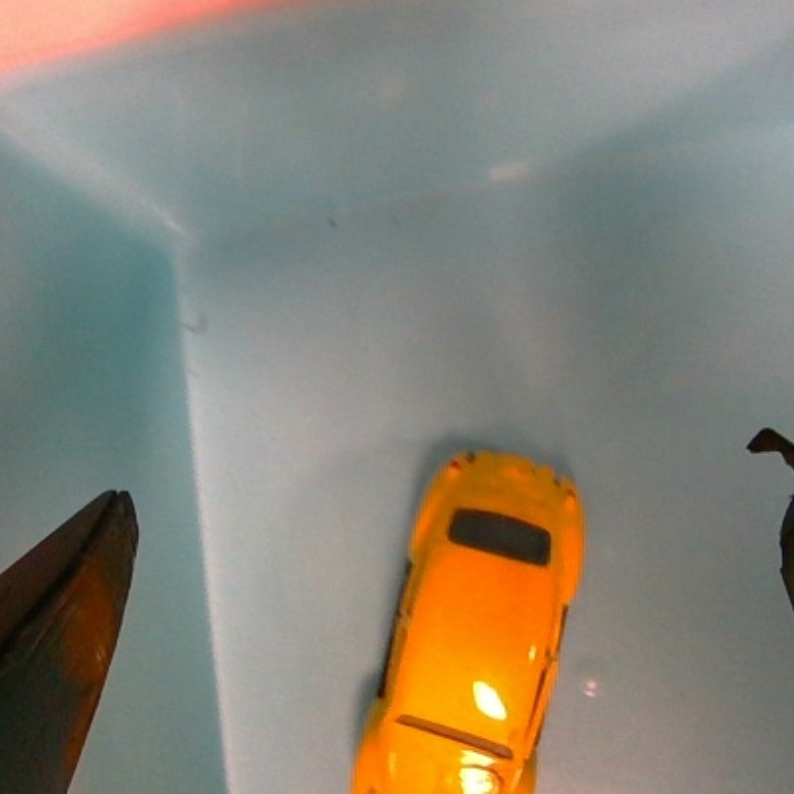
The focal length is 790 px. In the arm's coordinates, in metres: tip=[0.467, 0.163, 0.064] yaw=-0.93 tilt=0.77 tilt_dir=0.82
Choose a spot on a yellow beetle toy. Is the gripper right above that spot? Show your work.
Yellow beetle toy: pixel (474, 626)
Going straight down, the gripper lands at: (467, 508)
Gap right in the image ≈ 0.001 m
Gap up in the image ≈ -0.029 m
Image right, in the arm's axes = (cos(yaw), sin(yaw)) = (cos(-0.93), sin(-0.93)) = (0.598, -0.802)
Image up, in the arm's axes = (-sin(yaw), cos(yaw)) = (0.802, 0.598)
Move = gap right * image right + gap up * image up = 0.001 * (0.598, -0.802) + (-0.029) * (0.802, 0.598) = (-0.023, -0.018) m
Goal = tip + move = (0.467, 0.163) + (-0.023, -0.018) = (0.444, 0.145) m
Distance to move = sqrt((-0.023)^2 + (-0.018)^2) = 0.029 m
Lined up (within 0.02 m)? 0.029 >= 0.02, so no
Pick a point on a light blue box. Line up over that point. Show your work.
Light blue box: pixel (529, 181)
Going straight down, the gripper lands at: (467, 508)
Gap right in the image ≈ 0.020 m
Gap up in the image ≈ 0.101 m
Image right, in the arm's axes = (cos(yaw), sin(yaw)) = (cos(-0.93), sin(-0.93)) = (0.598, -0.802)
Image up, in the arm's axes = (-sin(yaw), cos(yaw)) = (0.802, 0.598)
Move = gap right * image right + gap up * image up = 0.020 * (0.598, -0.802) + 0.101 * (0.802, 0.598) = (0.093, 0.044) m
Goal = tip + move = (0.467, 0.163) + (0.093, 0.044) = (0.560, 0.207) m
Distance to move = sqrt(0.093^2 + 0.044^2) = 0.103 m
Lined up before moving (within 0.02 m)? 0.103 >= 0.02, so no
